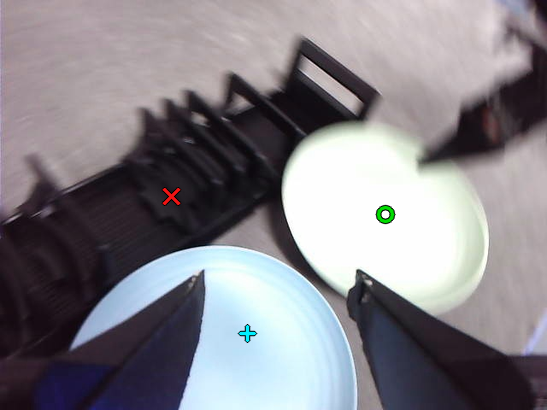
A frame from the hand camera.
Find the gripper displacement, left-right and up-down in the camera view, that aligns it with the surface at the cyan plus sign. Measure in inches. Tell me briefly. You'd go 1.1 in to the left and 5.5 in down.
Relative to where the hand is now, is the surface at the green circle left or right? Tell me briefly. Right, I think.
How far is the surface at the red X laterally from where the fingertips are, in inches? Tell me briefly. Something like 4.0 in to the left.
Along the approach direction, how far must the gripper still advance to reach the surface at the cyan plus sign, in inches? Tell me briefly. Still 6.2 in.
